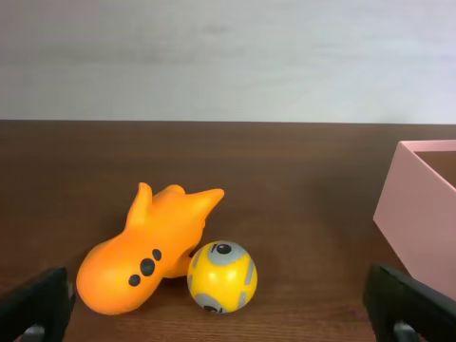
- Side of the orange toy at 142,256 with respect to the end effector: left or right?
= left
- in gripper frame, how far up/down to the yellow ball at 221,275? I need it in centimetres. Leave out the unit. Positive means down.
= 10.2
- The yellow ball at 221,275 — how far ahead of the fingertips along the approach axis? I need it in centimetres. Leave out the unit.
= 10.5
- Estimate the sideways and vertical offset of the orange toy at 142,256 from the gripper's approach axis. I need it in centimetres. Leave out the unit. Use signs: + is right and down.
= (-6.3, 9.9)
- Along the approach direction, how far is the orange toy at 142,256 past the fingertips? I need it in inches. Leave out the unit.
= 4.8
